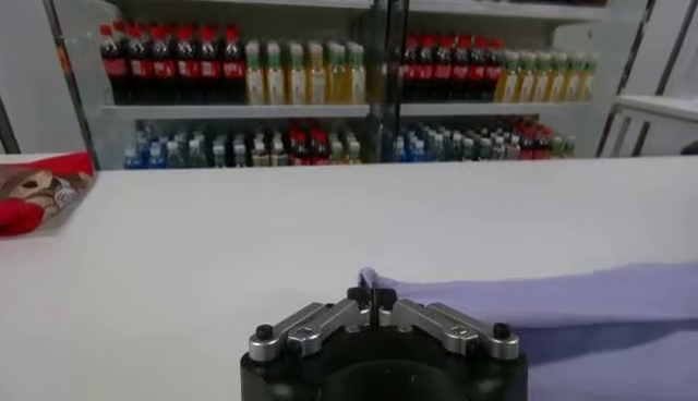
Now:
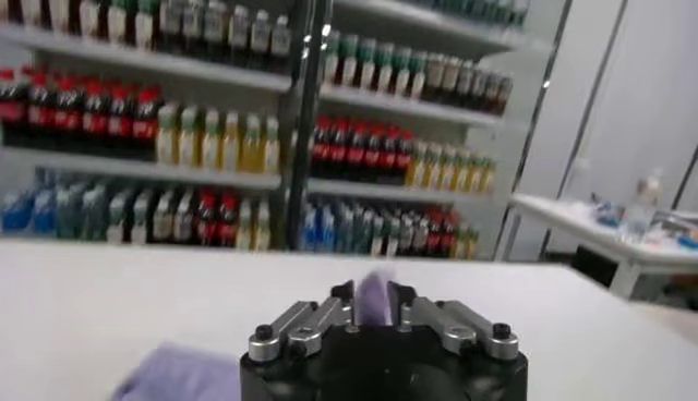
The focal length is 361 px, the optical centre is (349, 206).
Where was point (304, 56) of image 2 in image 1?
out of view
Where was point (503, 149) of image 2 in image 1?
[603, 47]
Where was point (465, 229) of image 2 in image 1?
[559, 140]
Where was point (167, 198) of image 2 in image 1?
[260, 139]
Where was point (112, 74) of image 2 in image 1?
[189, 19]
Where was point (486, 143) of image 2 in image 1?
[583, 42]
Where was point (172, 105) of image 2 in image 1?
[255, 41]
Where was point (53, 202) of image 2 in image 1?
[165, 152]
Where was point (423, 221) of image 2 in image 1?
[514, 137]
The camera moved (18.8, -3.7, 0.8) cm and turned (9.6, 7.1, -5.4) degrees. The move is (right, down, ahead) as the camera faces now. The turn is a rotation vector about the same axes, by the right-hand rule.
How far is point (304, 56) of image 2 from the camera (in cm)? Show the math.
Same point in image 1: out of view, so can't triangulate
Estimated depth ≈ 116.5 cm
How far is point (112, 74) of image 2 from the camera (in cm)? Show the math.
Same point in image 1: (189, 19)
Lens distortion: small
Without the rotation = (189, 19) rotated by (-9.6, -7.1, 5.4) degrees = (162, 66)
Shift in x = 162 - 112 = 50 px
Pixels from centre = 162 - 349 = -187 px
Depth = (focal length · move right - pixels from centre · move ahead) / shift = (361 · 18.8 - (-187) · 0.8) / 50 = (6786.8 - (-149.6)) / 50 = 6936.4 / 50 = 138.7 cm
